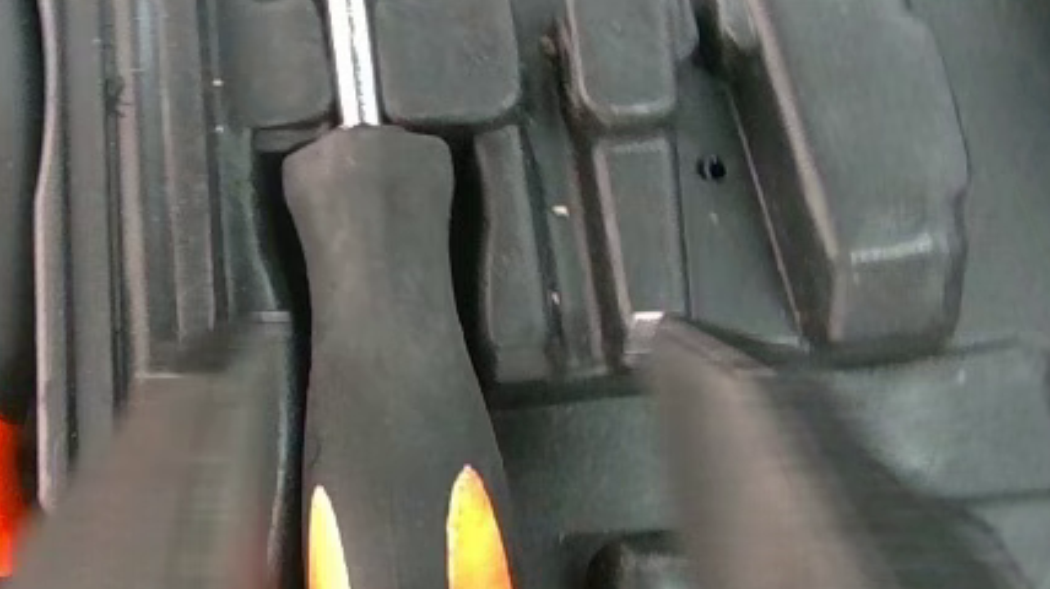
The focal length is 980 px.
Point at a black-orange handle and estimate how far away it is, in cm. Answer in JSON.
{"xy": [398, 440], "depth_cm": 10.4}
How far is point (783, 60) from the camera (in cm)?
11.2
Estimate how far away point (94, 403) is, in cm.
10.4
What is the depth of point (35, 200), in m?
0.11
